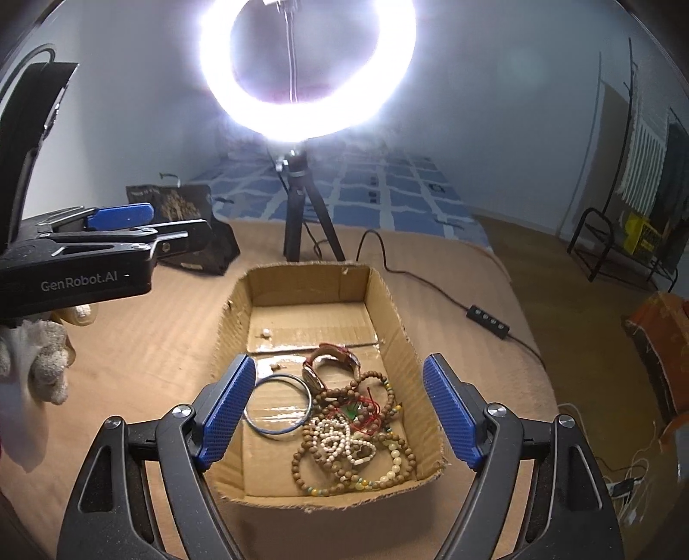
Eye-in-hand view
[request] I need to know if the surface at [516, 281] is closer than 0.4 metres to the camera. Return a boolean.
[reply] False
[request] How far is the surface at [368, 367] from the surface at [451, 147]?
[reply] Close to 1505 millimetres.
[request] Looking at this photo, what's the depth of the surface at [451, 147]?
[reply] Close to 1306 millimetres.
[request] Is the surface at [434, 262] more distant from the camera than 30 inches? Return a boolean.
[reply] False
